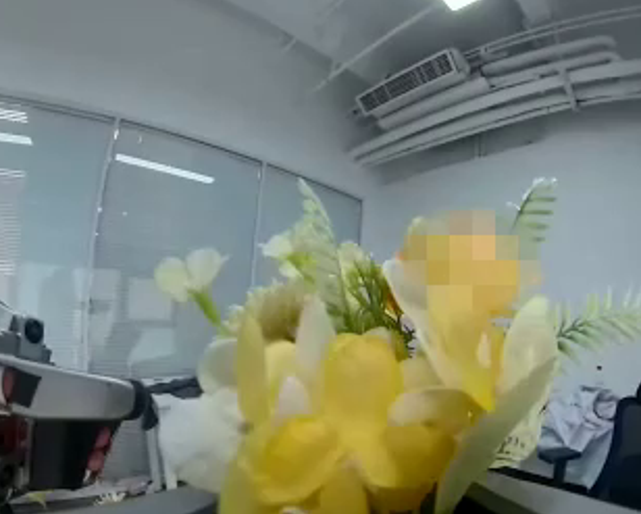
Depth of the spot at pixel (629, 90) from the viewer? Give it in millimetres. Around 1325 millimetres.
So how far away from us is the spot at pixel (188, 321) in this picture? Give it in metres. Roughly 2.072 metres.
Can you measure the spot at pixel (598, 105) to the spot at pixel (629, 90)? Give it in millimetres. Looks like 424 millimetres.
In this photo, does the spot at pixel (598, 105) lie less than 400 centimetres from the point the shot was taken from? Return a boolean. true
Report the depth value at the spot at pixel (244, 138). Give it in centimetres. Roughly 243.5 centimetres from the viewpoint.
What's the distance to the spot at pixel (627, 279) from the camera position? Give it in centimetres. 138.8 centimetres or so.
